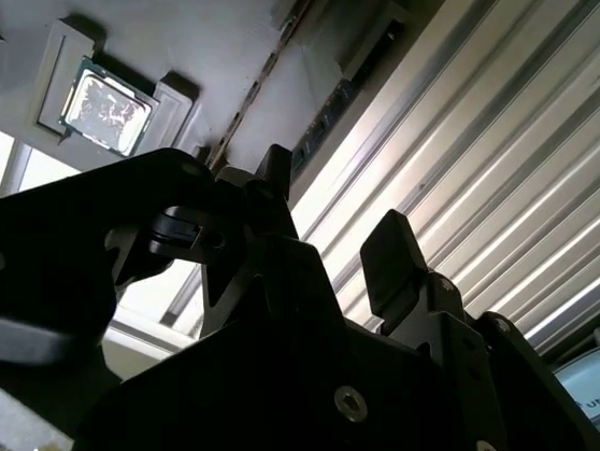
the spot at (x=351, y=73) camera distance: 177 millimeters
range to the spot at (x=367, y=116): 214 millimeters
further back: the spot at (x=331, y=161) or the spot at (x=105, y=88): The spot at (x=331, y=161)
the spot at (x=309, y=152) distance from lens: 209 millimeters
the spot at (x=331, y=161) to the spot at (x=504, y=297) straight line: 152 millimeters
